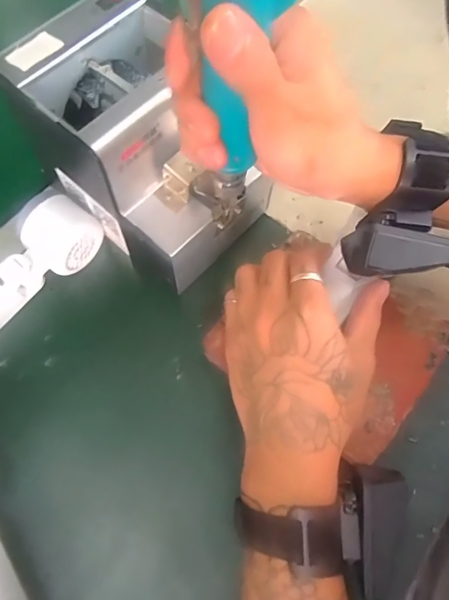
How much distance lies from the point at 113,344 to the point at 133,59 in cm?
26.4

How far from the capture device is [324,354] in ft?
0.836

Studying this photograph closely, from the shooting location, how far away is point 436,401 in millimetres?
348

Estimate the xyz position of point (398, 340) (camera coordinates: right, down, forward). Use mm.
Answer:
(127, 29, 322)

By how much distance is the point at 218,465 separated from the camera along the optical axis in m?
0.549

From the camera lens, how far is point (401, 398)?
0.309 meters

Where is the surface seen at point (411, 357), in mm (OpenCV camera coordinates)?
(135, 41, 318)

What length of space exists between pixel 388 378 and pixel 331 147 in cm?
17.2

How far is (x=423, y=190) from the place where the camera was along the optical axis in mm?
257

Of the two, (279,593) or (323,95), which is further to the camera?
(279,593)

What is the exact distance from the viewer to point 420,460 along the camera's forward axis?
32.8 centimetres

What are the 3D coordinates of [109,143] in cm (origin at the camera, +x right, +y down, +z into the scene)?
(-7.3, -9.9, 26.2)

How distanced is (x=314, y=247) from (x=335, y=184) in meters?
0.064

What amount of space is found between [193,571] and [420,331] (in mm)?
346

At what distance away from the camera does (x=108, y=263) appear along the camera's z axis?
0.397 m

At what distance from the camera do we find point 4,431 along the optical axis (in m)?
0.350

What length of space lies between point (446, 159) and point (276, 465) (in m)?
0.204

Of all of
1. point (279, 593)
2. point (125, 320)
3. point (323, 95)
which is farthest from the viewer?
point (125, 320)

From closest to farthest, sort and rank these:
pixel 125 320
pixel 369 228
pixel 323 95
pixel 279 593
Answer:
pixel 323 95 < pixel 279 593 < pixel 369 228 < pixel 125 320

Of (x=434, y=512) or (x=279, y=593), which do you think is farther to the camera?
(x=434, y=512)

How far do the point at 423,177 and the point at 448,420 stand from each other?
0.640 feet

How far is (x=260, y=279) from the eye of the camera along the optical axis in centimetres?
28.7

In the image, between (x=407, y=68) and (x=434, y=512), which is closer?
(x=434, y=512)
